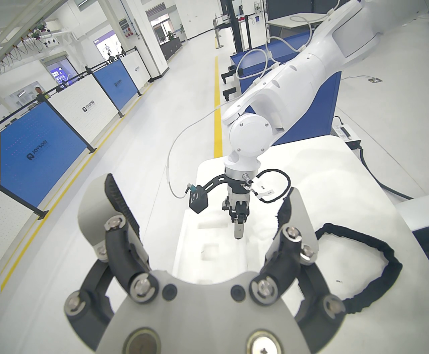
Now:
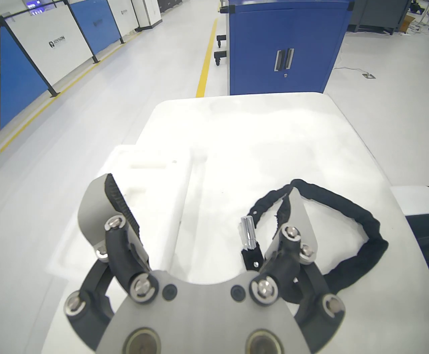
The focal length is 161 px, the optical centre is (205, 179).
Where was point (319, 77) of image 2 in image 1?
[327, 104]
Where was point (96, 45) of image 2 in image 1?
[119, 102]
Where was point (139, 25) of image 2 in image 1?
[151, 76]
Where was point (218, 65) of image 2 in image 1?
[228, 101]
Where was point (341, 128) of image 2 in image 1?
[355, 168]
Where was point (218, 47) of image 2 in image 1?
[224, 84]
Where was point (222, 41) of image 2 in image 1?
[226, 78]
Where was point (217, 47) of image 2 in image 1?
[223, 84]
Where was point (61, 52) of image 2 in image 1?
[93, 114]
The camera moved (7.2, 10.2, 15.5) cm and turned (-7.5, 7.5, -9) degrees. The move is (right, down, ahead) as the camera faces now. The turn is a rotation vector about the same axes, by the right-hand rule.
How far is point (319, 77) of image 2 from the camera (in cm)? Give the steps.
In image 1: (327, 104)
Lens distortion: too large to triangulate
Depth ≈ 94.6 cm
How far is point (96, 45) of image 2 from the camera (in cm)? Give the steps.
In image 1: (119, 102)
Lens distortion: too large to triangulate
Depth ≈ 320.6 cm
